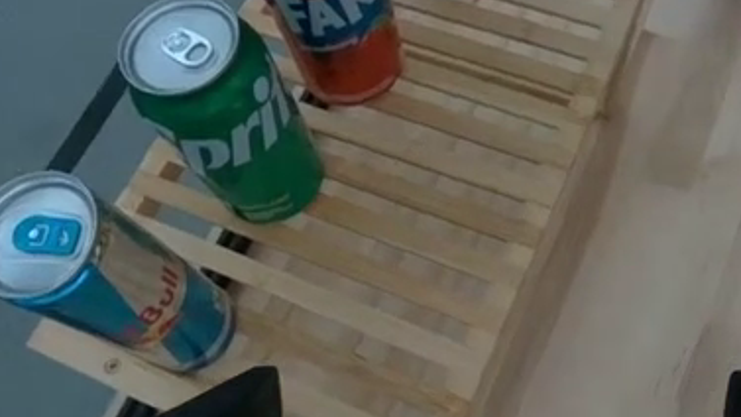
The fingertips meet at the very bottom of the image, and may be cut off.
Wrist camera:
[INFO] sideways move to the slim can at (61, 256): Left 15.9 cm.
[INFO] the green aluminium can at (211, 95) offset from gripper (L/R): Left 11.8 cm.
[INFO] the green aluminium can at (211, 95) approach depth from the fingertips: 18.7 cm.
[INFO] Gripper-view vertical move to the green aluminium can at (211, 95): Up.
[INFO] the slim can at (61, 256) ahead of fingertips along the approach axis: 12.8 cm.
